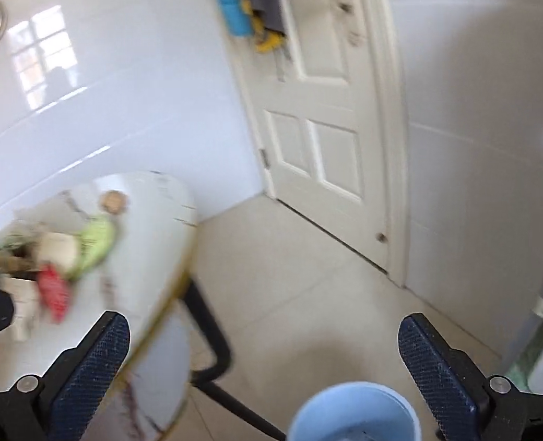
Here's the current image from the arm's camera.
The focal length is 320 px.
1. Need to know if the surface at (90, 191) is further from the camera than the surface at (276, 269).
No
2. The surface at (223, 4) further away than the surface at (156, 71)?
No
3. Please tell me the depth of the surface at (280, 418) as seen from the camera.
76.8 cm from the camera.
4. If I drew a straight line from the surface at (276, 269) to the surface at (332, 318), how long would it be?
Approximately 34.4 cm.
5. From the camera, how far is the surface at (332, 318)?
It's about 102.4 cm away.
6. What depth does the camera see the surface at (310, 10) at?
The depth is 79.8 cm.
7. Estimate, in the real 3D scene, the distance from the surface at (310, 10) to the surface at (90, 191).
Approximately 76.7 cm.
